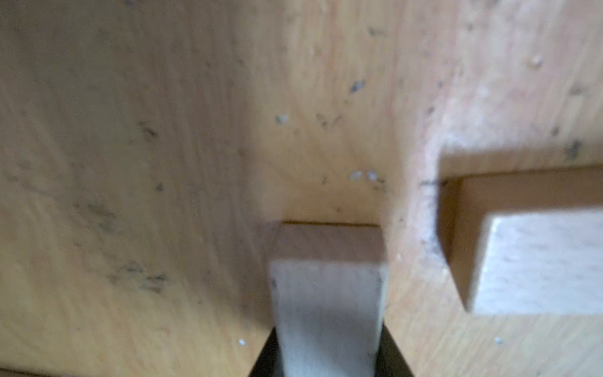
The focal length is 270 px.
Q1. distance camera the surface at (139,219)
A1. I'd estimate 79 millimeters.

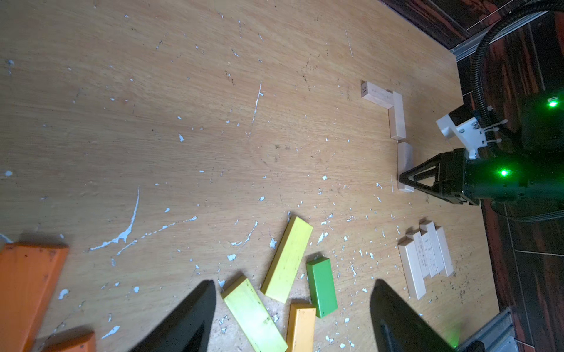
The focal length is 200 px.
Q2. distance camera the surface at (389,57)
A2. I'd estimate 436 millimeters.

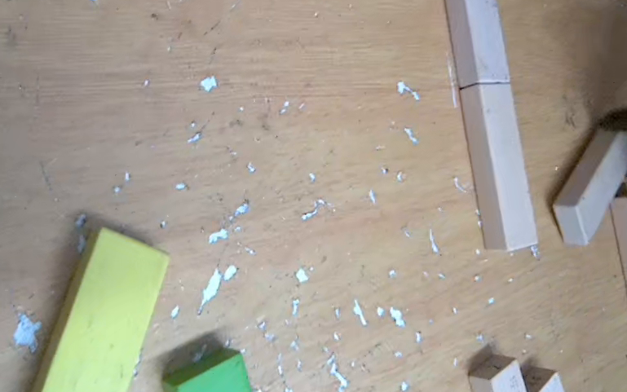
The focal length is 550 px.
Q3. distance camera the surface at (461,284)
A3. I'd estimate 322 millimeters.

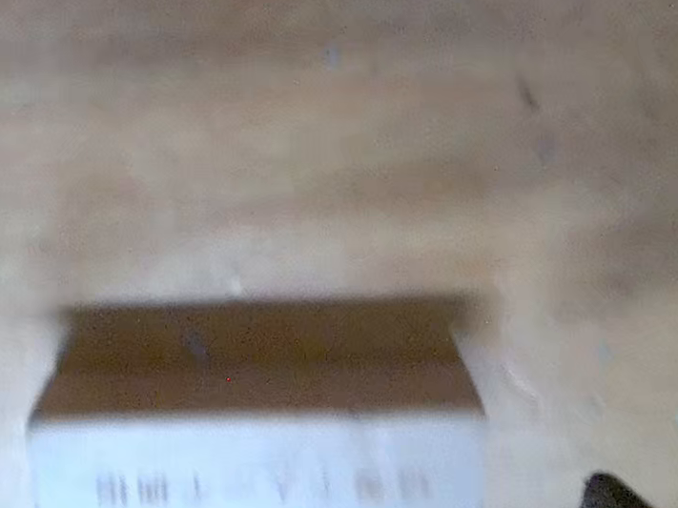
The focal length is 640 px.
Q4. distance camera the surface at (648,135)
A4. I'd estimate 107 millimeters.

